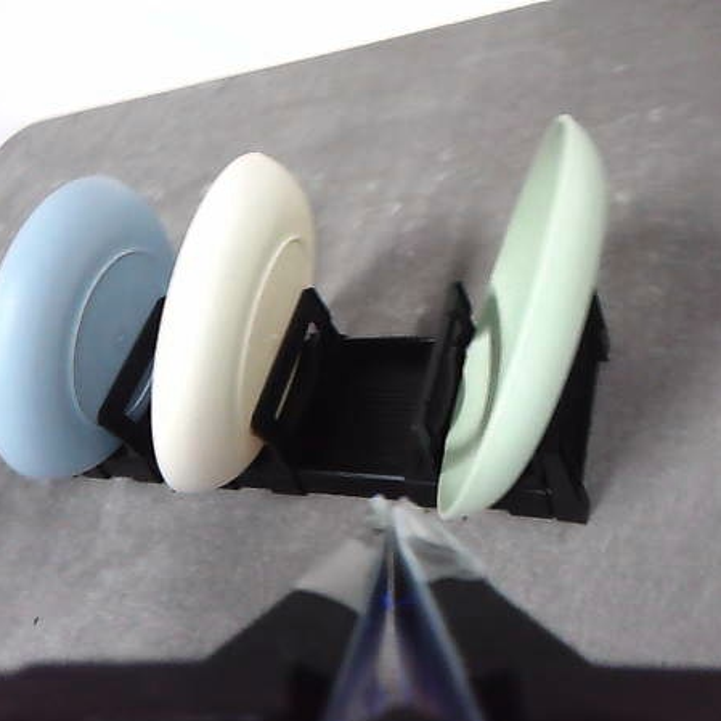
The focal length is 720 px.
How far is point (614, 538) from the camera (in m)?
0.374
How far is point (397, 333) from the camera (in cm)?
51.6
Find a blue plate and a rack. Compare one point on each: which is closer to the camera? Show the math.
Blue plate: at (66, 328), depth: about 41.2 cm
Rack: at (363, 408), depth: about 48.4 cm
Depths: 41.2 < 48.4
Closer to the camera: blue plate
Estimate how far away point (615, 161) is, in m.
0.528
